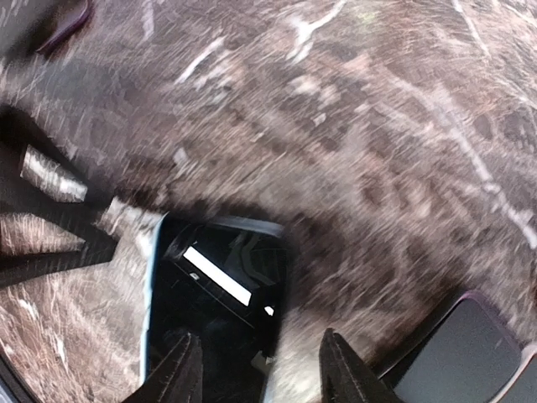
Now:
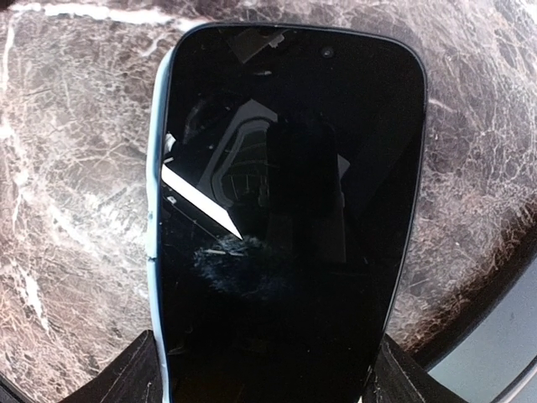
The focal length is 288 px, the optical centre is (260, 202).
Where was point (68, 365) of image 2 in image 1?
[77, 392]
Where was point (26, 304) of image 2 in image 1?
[56, 353]
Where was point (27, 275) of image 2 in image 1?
[57, 337]
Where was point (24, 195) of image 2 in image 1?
[57, 293]
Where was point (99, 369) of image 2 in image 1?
[93, 397]
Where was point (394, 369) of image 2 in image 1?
on the gripper
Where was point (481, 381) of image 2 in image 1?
out of view
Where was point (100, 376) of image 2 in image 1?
on the gripper
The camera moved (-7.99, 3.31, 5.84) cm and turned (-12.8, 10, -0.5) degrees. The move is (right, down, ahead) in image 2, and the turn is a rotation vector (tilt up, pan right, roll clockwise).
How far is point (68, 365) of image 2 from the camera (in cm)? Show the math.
Match in image 1: (77, 392)
Lens distortion: too large to triangulate
Depth by eye ≈ 10.1 cm
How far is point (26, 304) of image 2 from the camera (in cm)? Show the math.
Match in image 1: (56, 353)
Lens distortion: too large to triangulate
Depth by eye ≈ 9.7 cm
